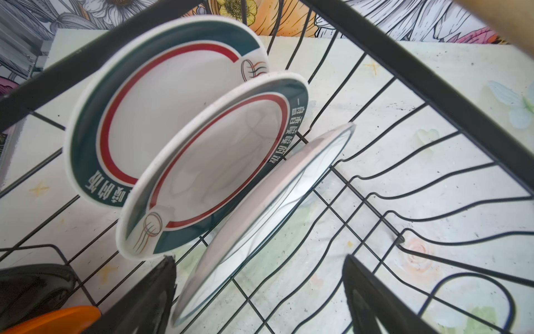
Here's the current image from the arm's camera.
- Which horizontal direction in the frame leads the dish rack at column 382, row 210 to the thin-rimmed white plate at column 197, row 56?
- left
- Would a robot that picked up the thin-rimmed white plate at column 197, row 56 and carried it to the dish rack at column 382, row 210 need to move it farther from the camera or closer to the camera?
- farther
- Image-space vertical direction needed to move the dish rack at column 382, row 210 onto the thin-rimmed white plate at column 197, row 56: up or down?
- up
